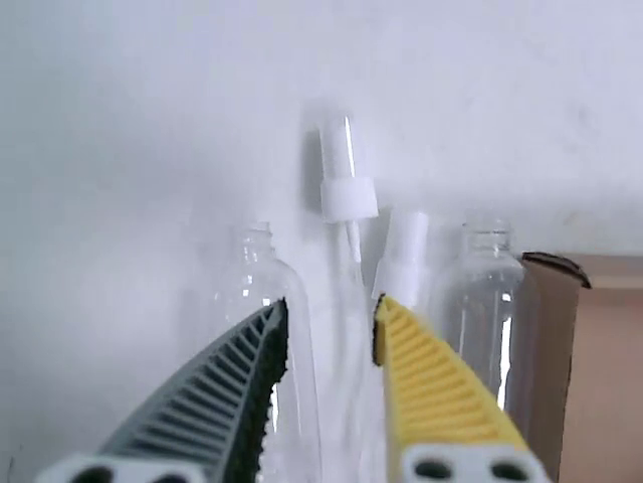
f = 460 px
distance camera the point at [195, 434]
Approximately 8.6 centimetres.
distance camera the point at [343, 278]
Approximately 19.9 centimetres.
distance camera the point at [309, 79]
Approximately 19.3 centimetres.
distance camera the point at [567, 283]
Approximately 16.6 centimetres.
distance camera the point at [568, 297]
Approximately 16.6 centimetres.
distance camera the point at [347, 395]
Approximately 19.7 centimetres.
